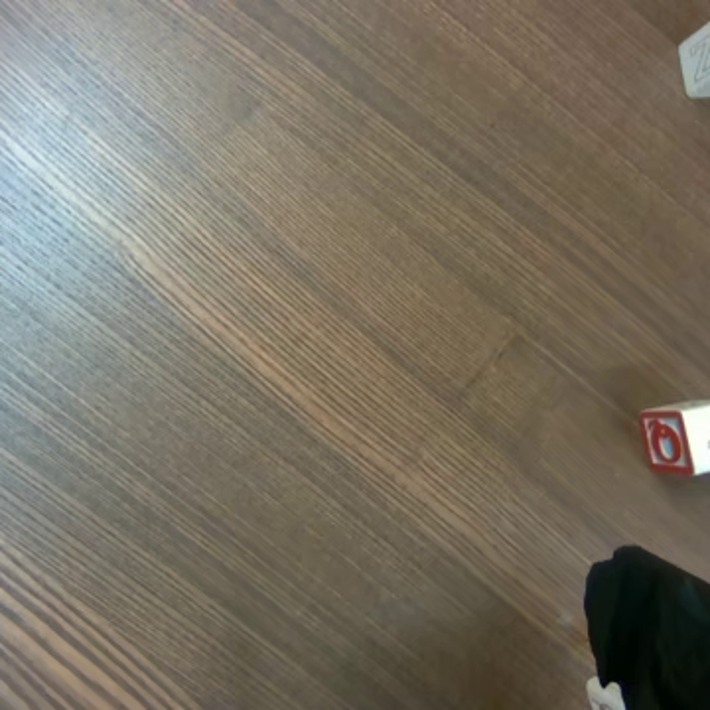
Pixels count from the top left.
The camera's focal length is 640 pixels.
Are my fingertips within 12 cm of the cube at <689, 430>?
Nope

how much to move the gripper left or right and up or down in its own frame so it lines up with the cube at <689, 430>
Right 17.4 cm / down 8.3 cm

